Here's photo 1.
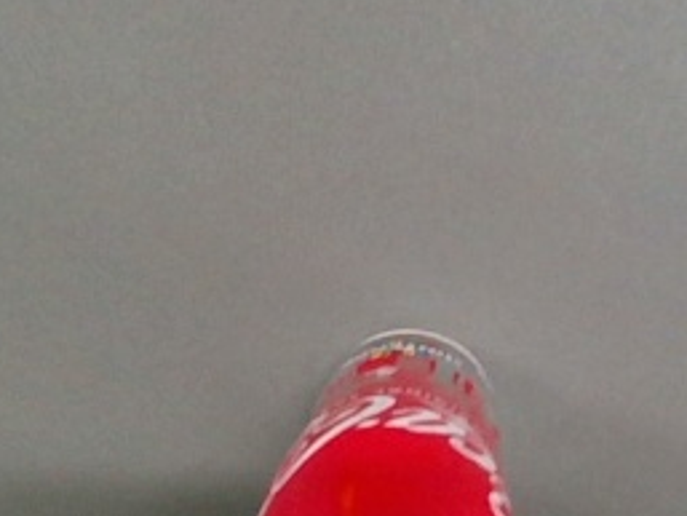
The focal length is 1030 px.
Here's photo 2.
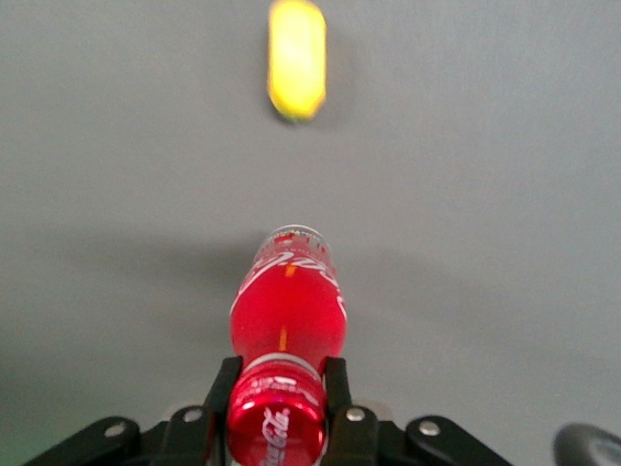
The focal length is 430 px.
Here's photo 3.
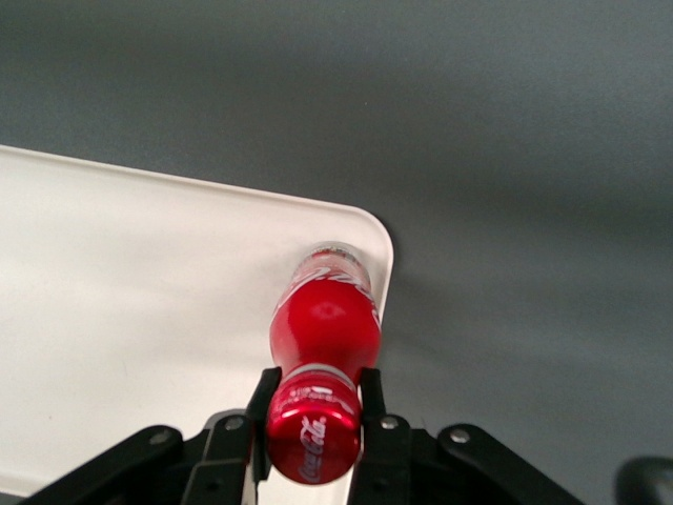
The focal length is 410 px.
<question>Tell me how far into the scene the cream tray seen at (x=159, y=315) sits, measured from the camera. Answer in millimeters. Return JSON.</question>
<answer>{"result_mm": 299}</answer>
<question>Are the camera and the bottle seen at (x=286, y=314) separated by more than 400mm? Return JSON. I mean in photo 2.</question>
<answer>{"result": false}</answer>
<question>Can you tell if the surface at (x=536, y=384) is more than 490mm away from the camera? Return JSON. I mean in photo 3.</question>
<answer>{"result": false}</answer>
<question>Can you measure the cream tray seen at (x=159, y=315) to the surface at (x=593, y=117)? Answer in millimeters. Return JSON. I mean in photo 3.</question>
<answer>{"result_mm": 339}</answer>
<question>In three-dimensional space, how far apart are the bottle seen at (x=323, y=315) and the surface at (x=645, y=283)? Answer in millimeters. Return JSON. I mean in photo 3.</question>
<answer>{"result_mm": 260}</answer>
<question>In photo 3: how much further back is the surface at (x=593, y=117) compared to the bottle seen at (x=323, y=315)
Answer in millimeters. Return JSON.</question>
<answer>{"result_mm": 119}</answer>
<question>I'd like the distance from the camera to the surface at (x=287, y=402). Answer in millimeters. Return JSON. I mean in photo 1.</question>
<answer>{"result_mm": 308}</answer>
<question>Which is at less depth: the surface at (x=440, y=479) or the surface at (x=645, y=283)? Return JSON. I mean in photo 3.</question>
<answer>{"result": "surface at (x=440, y=479)"}</answer>
